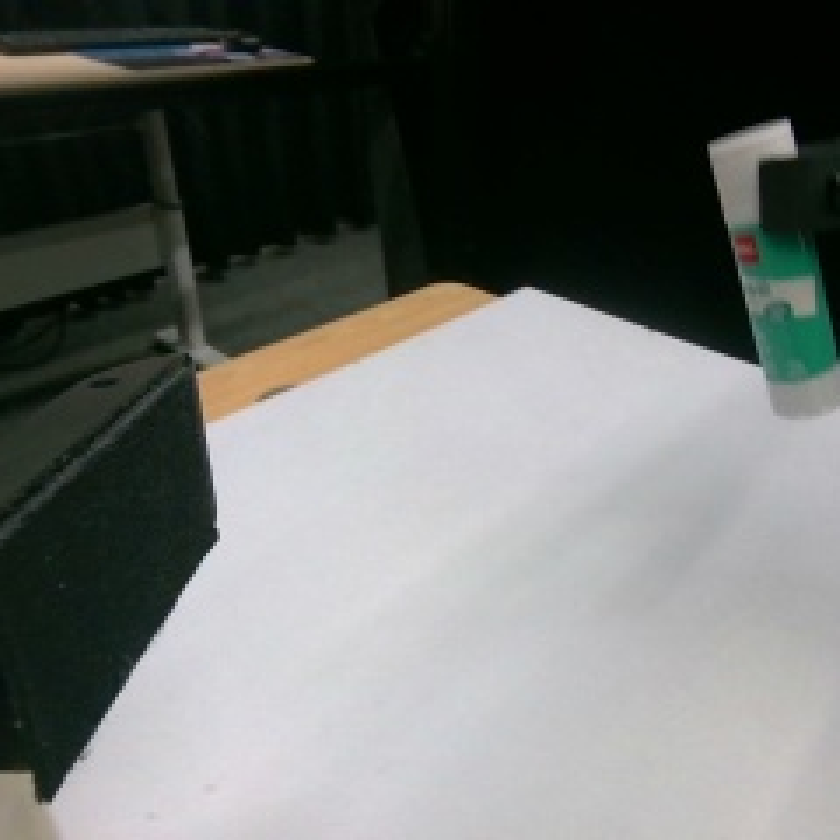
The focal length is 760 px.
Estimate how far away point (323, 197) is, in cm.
263.3
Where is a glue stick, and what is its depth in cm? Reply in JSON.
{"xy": [778, 278], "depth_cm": 24.4}
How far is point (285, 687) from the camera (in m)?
0.30
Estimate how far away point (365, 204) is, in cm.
280.2
